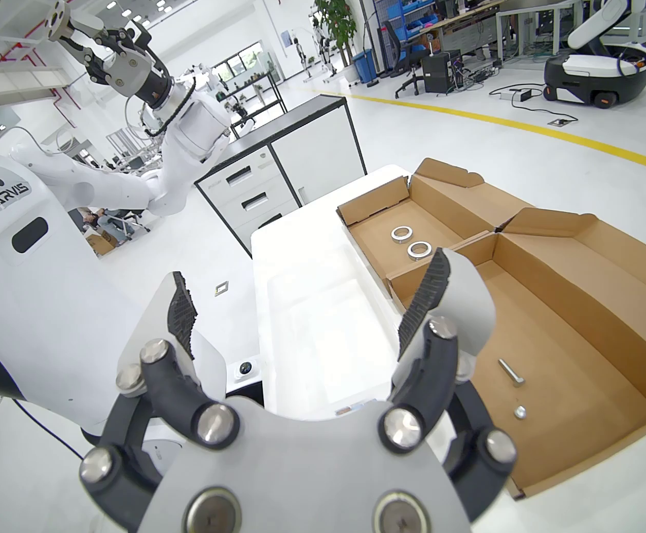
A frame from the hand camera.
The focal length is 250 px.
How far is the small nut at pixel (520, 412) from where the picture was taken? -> approximately 312mm
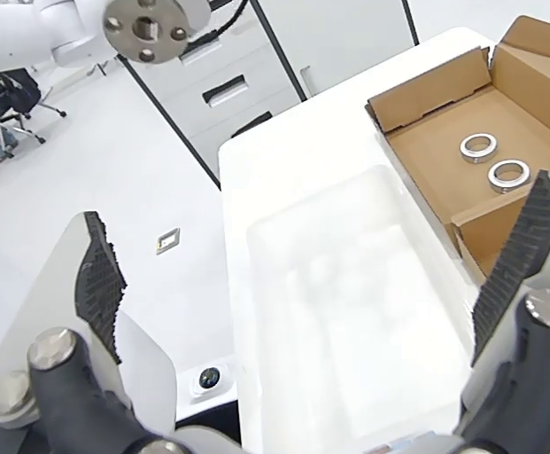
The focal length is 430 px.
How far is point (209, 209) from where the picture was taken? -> approximately 2057mm
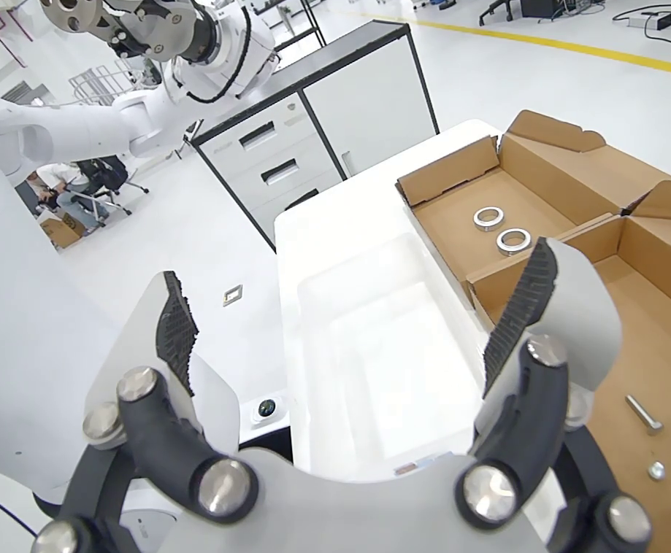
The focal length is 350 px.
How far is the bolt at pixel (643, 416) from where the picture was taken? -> approximately 316mm
